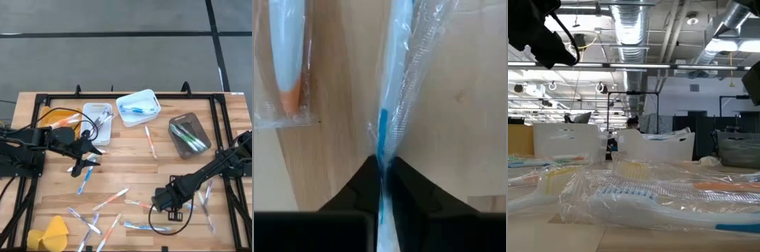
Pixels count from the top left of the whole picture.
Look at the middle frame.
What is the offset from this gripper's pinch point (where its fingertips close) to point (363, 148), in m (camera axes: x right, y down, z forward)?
(-0.008, -0.010, -0.021)

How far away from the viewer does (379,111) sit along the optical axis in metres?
0.083

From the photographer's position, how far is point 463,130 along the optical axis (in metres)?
0.088

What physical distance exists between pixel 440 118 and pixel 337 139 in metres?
0.039

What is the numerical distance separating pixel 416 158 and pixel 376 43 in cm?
4.6

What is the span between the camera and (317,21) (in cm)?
7.0

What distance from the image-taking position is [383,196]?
95 mm

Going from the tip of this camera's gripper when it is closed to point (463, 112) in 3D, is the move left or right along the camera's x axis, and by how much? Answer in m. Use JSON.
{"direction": "right", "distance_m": 0.029}

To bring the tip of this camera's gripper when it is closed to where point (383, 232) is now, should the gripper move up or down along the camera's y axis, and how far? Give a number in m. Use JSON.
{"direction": "down", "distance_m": 0.029}

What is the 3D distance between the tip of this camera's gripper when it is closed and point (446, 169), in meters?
0.029

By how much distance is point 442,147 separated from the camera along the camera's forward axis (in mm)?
90

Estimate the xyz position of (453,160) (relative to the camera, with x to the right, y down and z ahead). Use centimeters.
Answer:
(2.9, 1.4, 9.3)

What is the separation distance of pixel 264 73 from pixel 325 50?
2.3cm

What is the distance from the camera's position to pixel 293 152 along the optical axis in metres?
0.090

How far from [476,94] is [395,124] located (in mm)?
30

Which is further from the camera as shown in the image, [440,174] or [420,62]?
[440,174]

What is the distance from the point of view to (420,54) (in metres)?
0.074

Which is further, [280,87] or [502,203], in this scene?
[502,203]

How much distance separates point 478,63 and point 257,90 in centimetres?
7.7

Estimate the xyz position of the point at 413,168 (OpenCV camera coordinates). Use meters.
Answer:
(0.013, 0.017, 0.090)

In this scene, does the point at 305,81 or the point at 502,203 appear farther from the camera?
the point at 502,203

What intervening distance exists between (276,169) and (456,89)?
0.079 m

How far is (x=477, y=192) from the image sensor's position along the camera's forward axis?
100mm

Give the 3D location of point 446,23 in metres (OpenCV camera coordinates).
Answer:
(0.020, -0.031, 0.071)

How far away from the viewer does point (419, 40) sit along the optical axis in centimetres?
7.3
